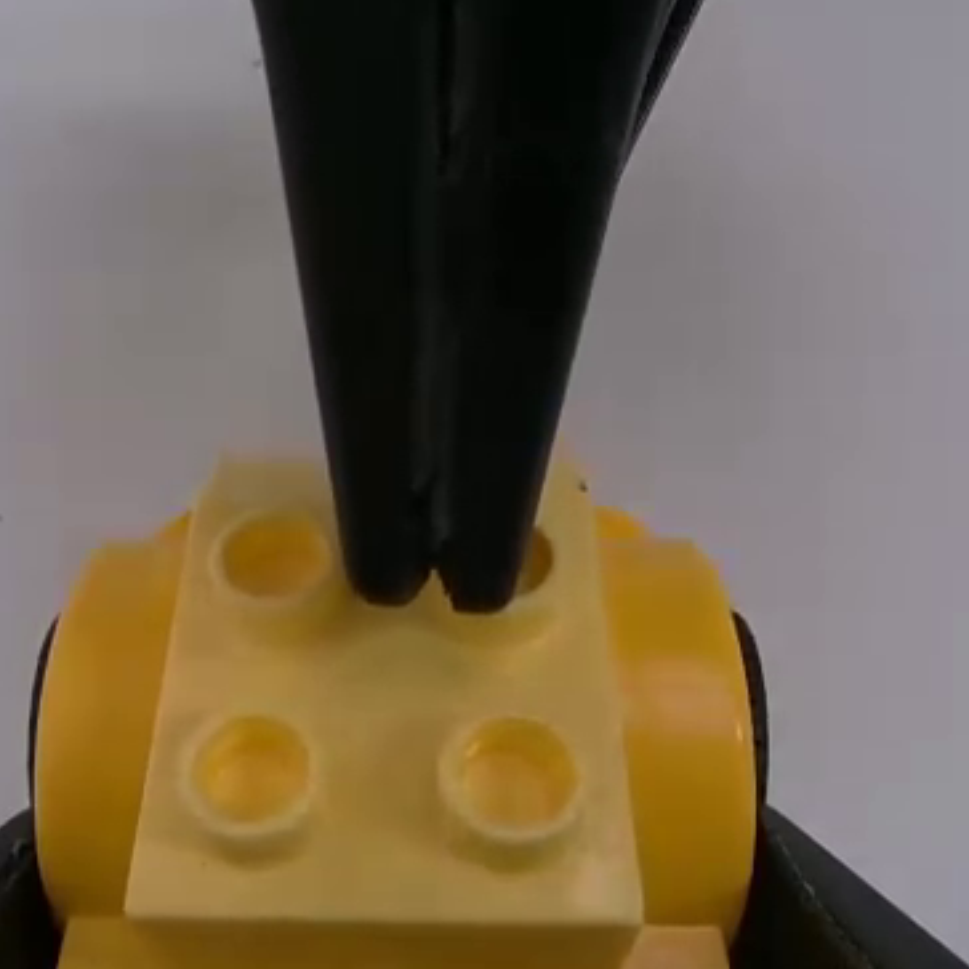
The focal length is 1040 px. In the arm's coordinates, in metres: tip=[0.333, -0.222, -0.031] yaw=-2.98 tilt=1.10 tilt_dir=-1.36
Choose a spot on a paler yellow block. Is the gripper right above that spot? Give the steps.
Paler yellow block: at (384, 778)
Where the gripper would land: (384, 871)
Gap right in the picture ≈ 0.003 m
Gap up in the picture ≈ -0.005 m (measured in the arm's xy plane; from this camera angle, the point appears above the landing spot)
Picture right, in the arm's axes = (cos(yaw), sin(yaw)) = (cos(-2.98), sin(-2.98)) = (-0.987, -0.161)
Picture up, in the arm's axes = (-sin(yaw), cos(yaw)) = (0.161, -0.987)
Move = gap right * picture right + gap up * picture up = 0.003 * (-0.987, -0.161) + (-0.005) * (0.161, -0.987) = (-0.004, 0.004) m
Goal = tip + move = (0.333, -0.222) + (-0.004, 0.004) = (0.329, -0.218) m
Length of the move = sqrt((-0.004)^2 + 0.004^2) = 0.006 m
Lined up (within 0.02 m)? 0.006 < 0.02, so yes
